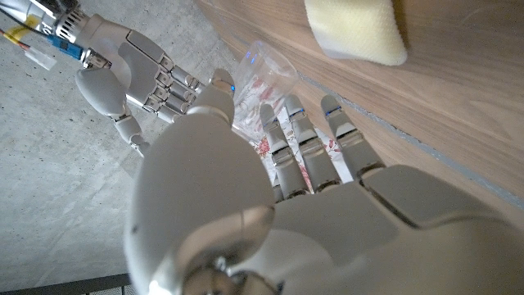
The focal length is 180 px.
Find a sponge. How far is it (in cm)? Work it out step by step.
Pixel: (354, 24)
Opposite edges: (313, 32), (399, 32)
Size in the image = 399 - 313 = 86 px
True size ≈ 6.8 cm
Depth = focal length * true size / size in the image = 180 * 6.8 / 86 = 14.2 cm
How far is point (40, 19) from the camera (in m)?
0.19
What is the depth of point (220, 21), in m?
0.56
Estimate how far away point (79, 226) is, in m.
0.92
